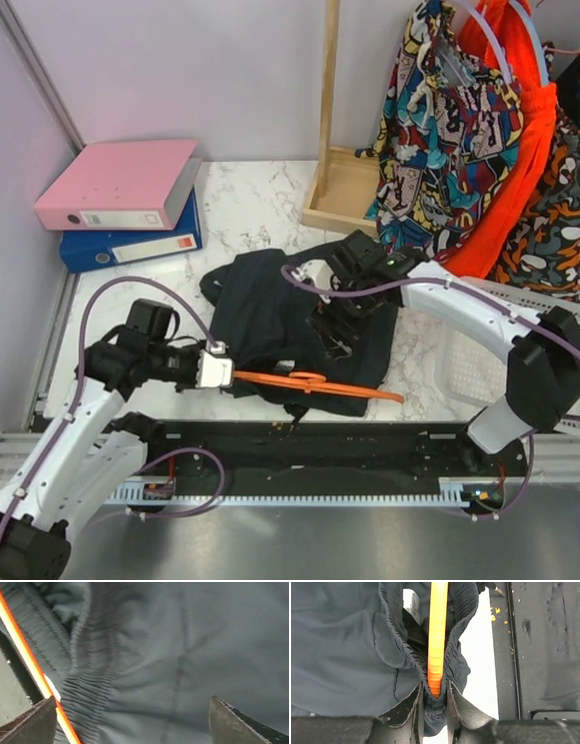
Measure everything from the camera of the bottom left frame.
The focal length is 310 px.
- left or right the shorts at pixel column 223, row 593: right
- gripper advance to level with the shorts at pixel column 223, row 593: 0.09 m
